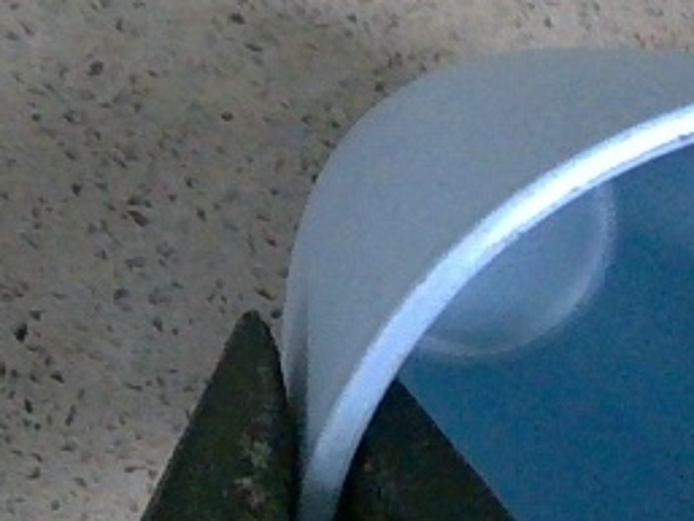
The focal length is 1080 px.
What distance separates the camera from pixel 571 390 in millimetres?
173

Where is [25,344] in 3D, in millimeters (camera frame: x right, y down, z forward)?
(-57, 15, 187)

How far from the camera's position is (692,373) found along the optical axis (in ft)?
0.526

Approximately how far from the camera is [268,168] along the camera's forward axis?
8.08 inches

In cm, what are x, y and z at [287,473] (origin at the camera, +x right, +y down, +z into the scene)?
(-0.5, 1.5, 8.0)

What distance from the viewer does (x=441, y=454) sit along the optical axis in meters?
0.084

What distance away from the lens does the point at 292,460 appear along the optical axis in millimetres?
82

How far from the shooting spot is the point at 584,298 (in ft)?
0.589

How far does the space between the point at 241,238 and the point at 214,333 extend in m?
0.018

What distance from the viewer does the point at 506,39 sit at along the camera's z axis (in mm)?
225

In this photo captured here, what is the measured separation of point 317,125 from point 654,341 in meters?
0.075

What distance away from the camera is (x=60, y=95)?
0.192 metres

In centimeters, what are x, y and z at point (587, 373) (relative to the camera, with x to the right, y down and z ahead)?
(3.6, 1.7, 17.4)

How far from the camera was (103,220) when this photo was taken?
0.635 feet
